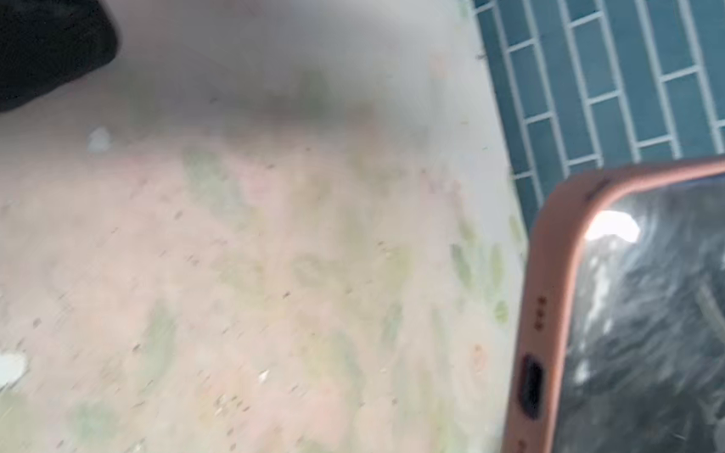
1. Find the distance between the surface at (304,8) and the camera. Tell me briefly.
Around 38.8 cm.
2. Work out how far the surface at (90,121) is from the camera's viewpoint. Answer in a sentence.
I'd say 24.1 cm.
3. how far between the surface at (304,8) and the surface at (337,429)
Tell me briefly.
About 25.8 cm, straight-line.
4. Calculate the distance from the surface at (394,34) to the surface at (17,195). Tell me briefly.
Close to 35.6 cm.
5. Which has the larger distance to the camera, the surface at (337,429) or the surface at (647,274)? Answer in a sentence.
The more distant is the surface at (337,429).
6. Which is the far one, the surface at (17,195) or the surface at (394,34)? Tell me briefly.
Looks like the surface at (394,34).
